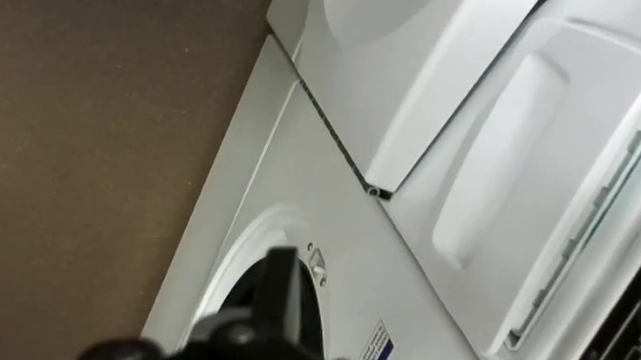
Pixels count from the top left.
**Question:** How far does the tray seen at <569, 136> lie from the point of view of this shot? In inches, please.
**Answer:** Somewhere near 11 inches.

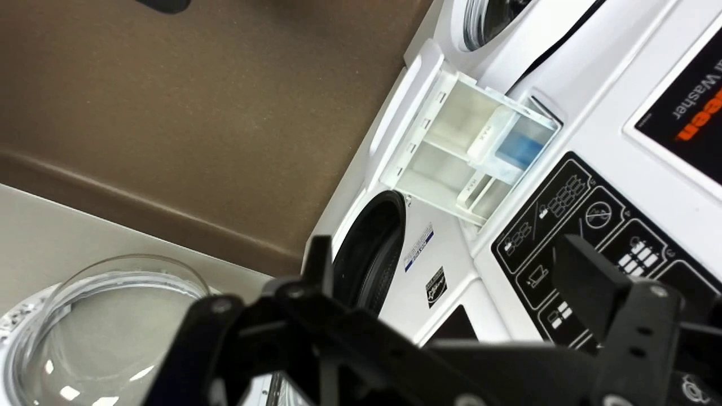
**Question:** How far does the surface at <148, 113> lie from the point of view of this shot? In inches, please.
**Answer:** Somewhere near 42 inches.

